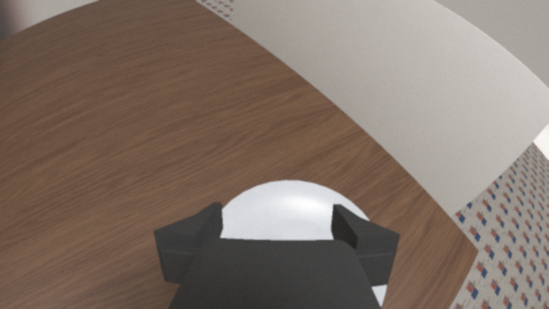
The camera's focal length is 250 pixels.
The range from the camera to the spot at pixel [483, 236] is 133.9 cm.
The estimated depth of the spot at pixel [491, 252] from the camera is 125.4 cm.
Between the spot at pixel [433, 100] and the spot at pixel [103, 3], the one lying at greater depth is the spot at pixel [103, 3].
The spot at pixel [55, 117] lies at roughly 27.6 cm from the camera.
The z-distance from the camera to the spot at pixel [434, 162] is 56.4 cm.
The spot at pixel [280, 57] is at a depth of 91.6 cm.
